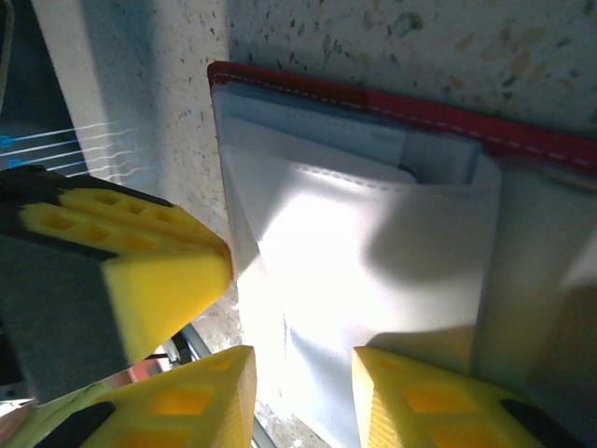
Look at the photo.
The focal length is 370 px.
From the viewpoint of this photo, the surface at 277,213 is 9.5 cm away.
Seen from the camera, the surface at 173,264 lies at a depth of 11.0 cm.
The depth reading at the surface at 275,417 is 19.8 cm.
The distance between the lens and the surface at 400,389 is 6.8 cm.
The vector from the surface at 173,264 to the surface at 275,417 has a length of 13.1 cm.
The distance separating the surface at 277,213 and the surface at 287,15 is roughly 4.7 cm.
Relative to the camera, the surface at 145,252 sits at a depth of 10.8 cm.
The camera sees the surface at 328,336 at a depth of 10.3 cm.
